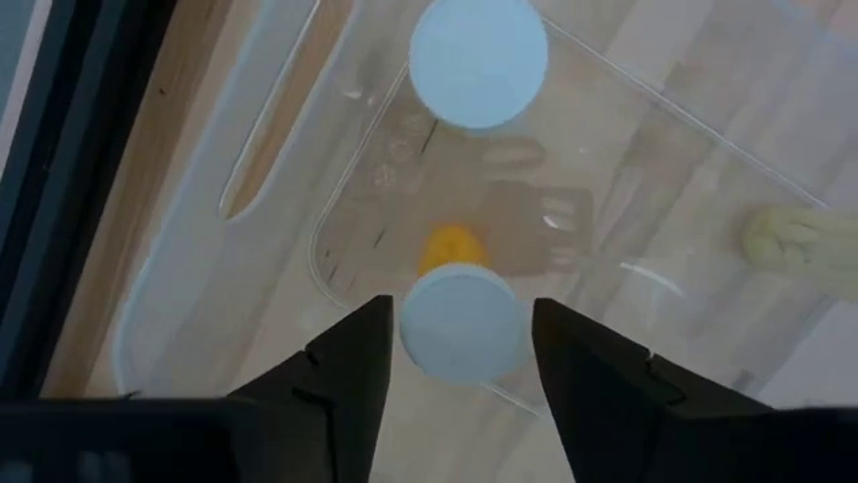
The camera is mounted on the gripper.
- the white-capped medicine bottle at (463, 322) physical width: 2.4 centimeters
